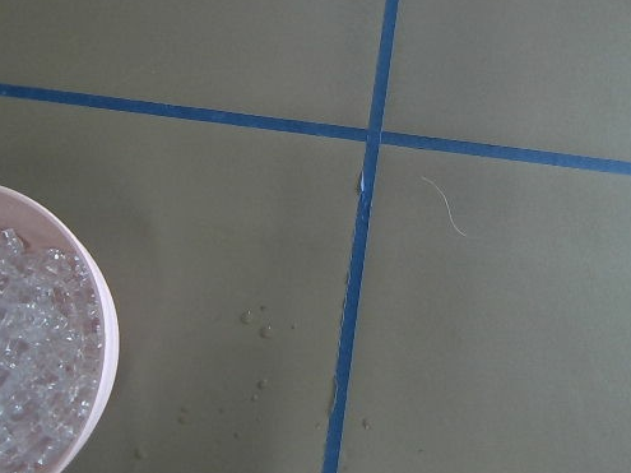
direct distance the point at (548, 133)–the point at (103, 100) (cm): 34.5
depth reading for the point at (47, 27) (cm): 47.6
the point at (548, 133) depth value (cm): 44.2
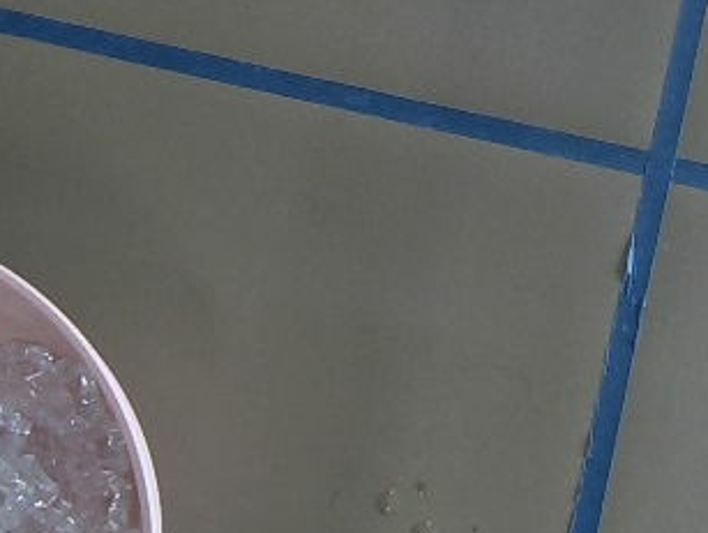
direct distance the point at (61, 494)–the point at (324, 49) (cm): 19.3
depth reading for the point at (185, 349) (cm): 41.3
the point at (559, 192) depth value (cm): 40.9
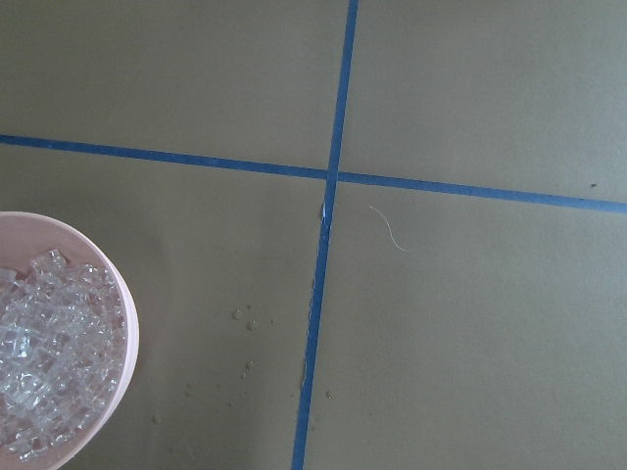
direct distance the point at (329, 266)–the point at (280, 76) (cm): 20.9
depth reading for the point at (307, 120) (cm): 46.9
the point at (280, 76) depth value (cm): 47.9
